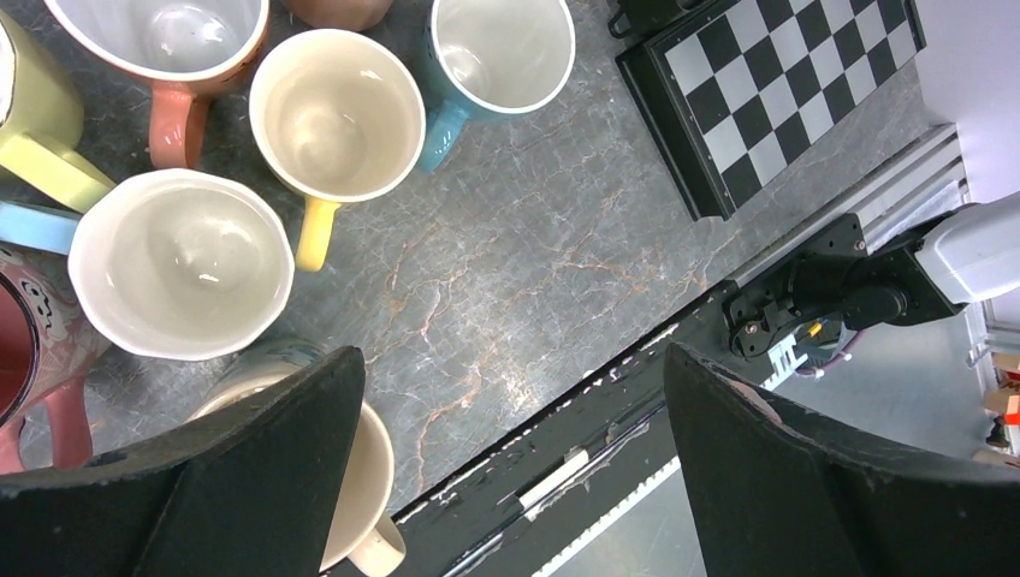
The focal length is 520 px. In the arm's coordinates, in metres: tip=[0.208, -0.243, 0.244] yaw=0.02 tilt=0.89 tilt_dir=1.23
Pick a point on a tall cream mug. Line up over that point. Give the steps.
Tall cream mug: at (185, 247)
Going straight down, the gripper lands at: (381, 295)
Error right in the picture ≈ -0.114 m
Error up in the picture ≈ 0.033 m
Picture right, in the arm's axes = (cos(yaw), sin(yaw)) = (cos(0.02), sin(0.02)) = (1.000, 0.020)
Picture up, in the arm's axes = (-sin(yaw), cos(yaw)) = (-0.020, 1.000)
Move = error right × picture right + error up × picture up = -0.114 × (1.000, 0.020) + 0.033 × (-0.020, 1.000) = (-0.115, 0.031) m
New position = tip + move = (0.208, -0.243) + (-0.115, 0.031) = (0.093, -0.212) m
Distance to move = √((-0.115)² + 0.031²) = 0.119 m
Already lined up (within 0.02 m)? 0.119 ≥ 0.02, so no
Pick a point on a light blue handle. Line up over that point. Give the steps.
Light blue handle: at (36, 227)
Going straight down, the gripper lands at: (381, 295)
Error right in the picture ≈ -0.151 m
Error up in the picture ≈ 0.040 m
Picture right, in the arm's axes = (cos(yaw), sin(yaw)) = (cos(0.02), sin(0.02)) = (1.000, 0.020)
Picture up, in the arm's axes = (-sin(yaw), cos(yaw)) = (-0.020, 1.000)
Move = error right × picture right + error up × picture up = -0.151 × (1.000, 0.020) + 0.040 × (-0.020, 1.000) = (-0.152, 0.037) m
New position = tip + move = (0.208, -0.243) + (-0.152, 0.037) = (0.056, -0.206) m
Distance to move = √((-0.152)² + 0.037²) = 0.156 m
Already lined up (within 0.02 m)? 0.156 ≥ 0.02, so no
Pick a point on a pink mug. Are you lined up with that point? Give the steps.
Pink mug: at (51, 343)
Going straight down, the gripper lands at: (381, 295)
Error right in the picture ≈ -0.147 m
Error up in the picture ≈ -0.006 m
Picture right, in the arm's axes = (cos(yaw), sin(yaw)) = (cos(0.02), sin(0.02)) = (1.000, 0.020)
Picture up, in the arm's axes = (-sin(yaw), cos(yaw)) = (-0.020, 1.000)
Move = error right × picture right + error up × picture up = -0.147 × (1.000, 0.020) + (-0.006) × (-0.020, 1.000) = (-0.147, -0.009) m
New position = tip + move = (0.208, -0.243) + (-0.147, -0.009) = (0.061, -0.252) m
Distance to move = √((-0.147)² + (-0.009)²) = 0.147 m
Lined up (within 0.02 m)? 0.147 ≥ 0.02, so no
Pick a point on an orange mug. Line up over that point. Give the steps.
Orange mug: at (182, 45)
Going straight down, the gripper lands at: (381, 295)
Error right in the picture ≈ -0.112 m
Error up in the picture ≈ 0.149 m
Picture right, in the arm's axes = (cos(yaw), sin(yaw)) = (cos(0.02), sin(0.02)) = (1.000, 0.020)
Picture up, in the arm's axes = (-sin(yaw), cos(yaw)) = (-0.020, 1.000)
Move = error right × picture right + error up × picture up = -0.112 × (1.000, 0.020) + 0.149 × (-0.020, 1.000) = (-0.115, 0.147) m
New position = tip + move = (0.208, -0.243) + (-0.115, 0.147) = (0.093, -0.096) m
Distance to move = √((-0.115)² + 0.147²) = 0.187 m
Already lined up (within 0.02 m)? 0.187 ≥ 0.02, so no
